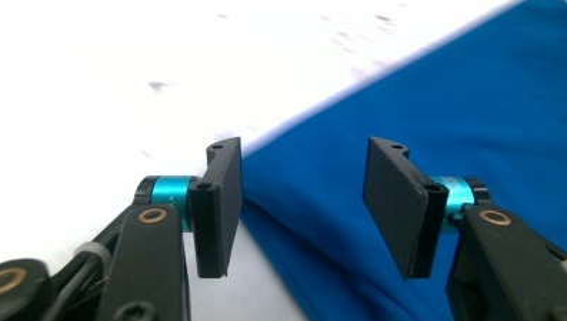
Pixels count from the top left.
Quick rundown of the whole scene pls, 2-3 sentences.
Two black gripper jaws with teal rings behind them are held open at the bottom of the view. Between and beyond them, a piece of blue fabric with some folds lies on a pale surface with faint blurry marks. The background is bright and out of focus.
Is it the case that point column 332, row 233 is closer to the camera than point column 314, row 147?
Yes
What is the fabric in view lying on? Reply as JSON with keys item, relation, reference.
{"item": "blue fabric", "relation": "on", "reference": "white surface"}
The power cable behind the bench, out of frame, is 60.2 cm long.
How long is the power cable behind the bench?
The power cable is 60.2 cm long.
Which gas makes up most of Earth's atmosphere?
Nitrogen
Compute the depth difference, point column 449, row 149 minus point column 284, row 167. In mm, please. A rough figure will do. Leave out the unit.
29
